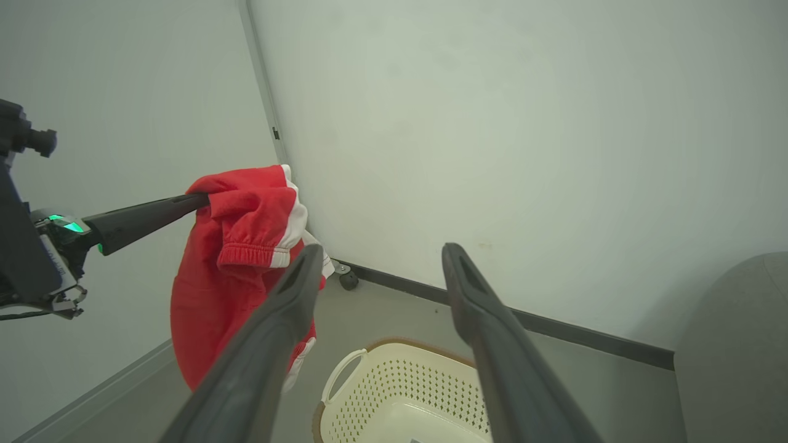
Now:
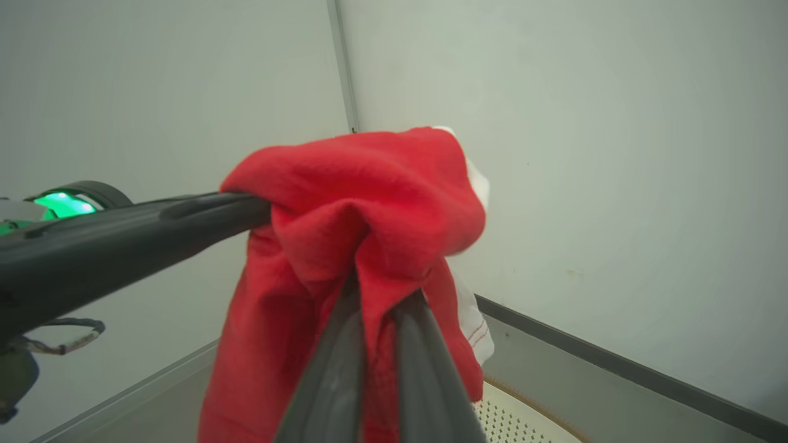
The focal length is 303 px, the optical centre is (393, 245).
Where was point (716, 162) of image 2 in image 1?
[572, 138]
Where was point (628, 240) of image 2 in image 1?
[517, 209]
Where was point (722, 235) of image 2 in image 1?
[583, 197]
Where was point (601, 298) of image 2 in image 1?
[503, 262]
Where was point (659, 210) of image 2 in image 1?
[537, 181]
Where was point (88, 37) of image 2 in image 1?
out of view
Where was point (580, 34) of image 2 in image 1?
[463, 35]
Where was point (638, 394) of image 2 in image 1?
[541, 339]
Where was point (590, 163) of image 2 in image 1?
[481, 147]
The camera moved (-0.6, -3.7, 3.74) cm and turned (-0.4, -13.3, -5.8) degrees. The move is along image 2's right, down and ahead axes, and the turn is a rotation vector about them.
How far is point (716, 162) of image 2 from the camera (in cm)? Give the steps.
Same point in image 1: (572, 138)
Lens distortion: too large to triangulate
Estimated depth ≈ 40.0 cm
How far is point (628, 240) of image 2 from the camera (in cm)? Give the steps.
Same point in image 1: (517, 209)
Lens distortion: small
Without the rotation = (517, 209) rotated by (0.4, 13.3, 5.8) degrees = (613, 220)
Shift in y = 220 − 240 = -20 px
Pixels from centre = 220 − 245 = -25 px
Depth = (focal length × move down − pixels from centre × move ahead) ÷ shift = (303 × (-3.7) − (-25) × 3.74) ÷ (-20) = (-1121.1 − (-93.5)) ÷ (-20) = -1027.6 ÷ (-20) = 51.4 cm
